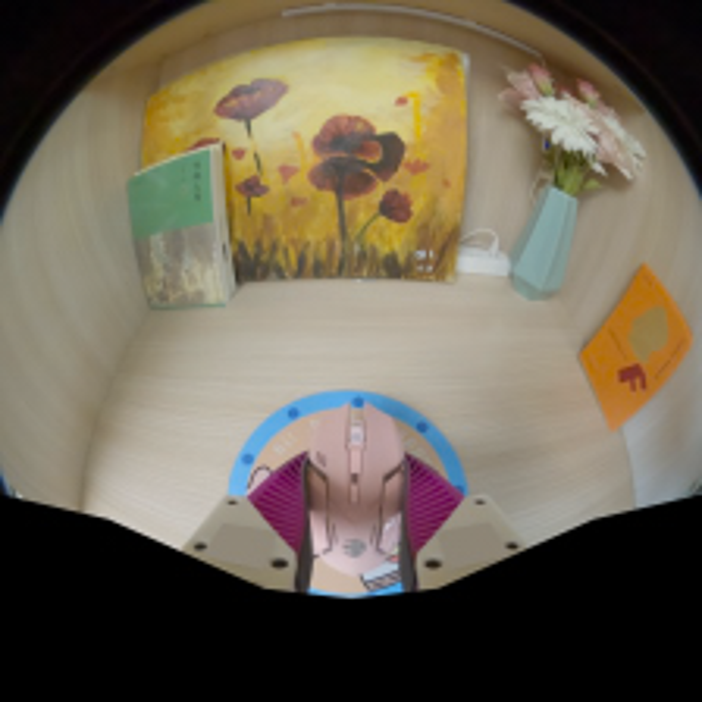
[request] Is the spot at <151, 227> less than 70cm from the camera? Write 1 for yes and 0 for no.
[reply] 1
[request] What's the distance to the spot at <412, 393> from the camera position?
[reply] 28cm
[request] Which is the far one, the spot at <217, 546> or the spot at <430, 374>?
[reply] The spot at <430, 374>
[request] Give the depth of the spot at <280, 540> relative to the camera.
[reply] 7cm
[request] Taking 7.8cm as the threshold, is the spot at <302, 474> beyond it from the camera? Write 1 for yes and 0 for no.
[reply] 1
